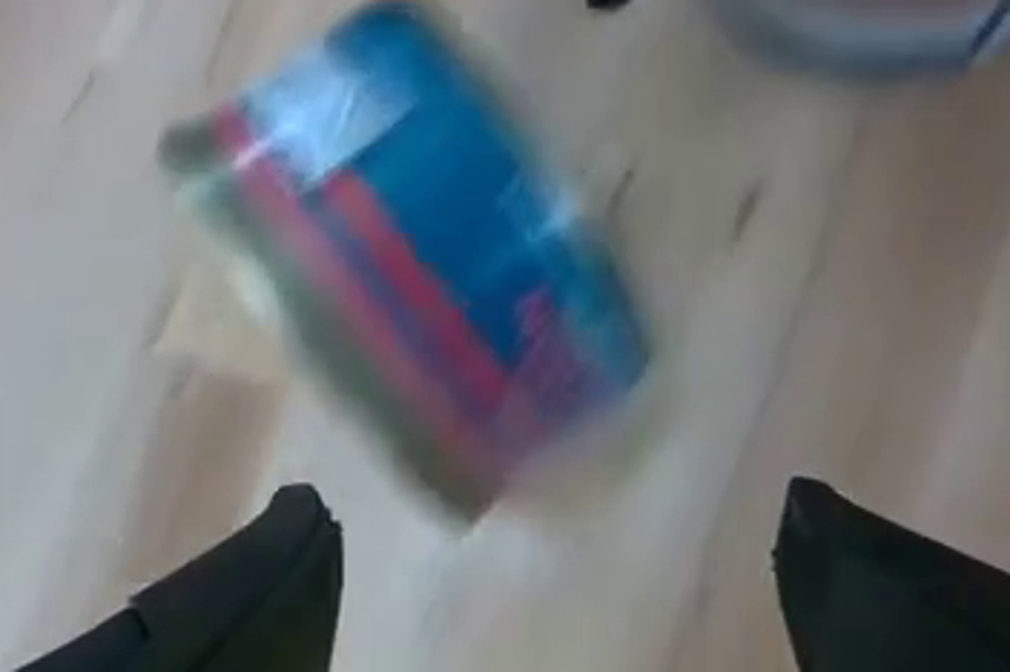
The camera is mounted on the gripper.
Quick check: width of the blue-labelled tin seen at [377, 188]? Use centimeters. No need to be exact. Answer: Approximately 4 centimeters.
What's the end-to-end length of the blue-labelled tin seen at [377, 188]? Use centimeters. No need to be exact. Answer: Approximately 7 centimeters.
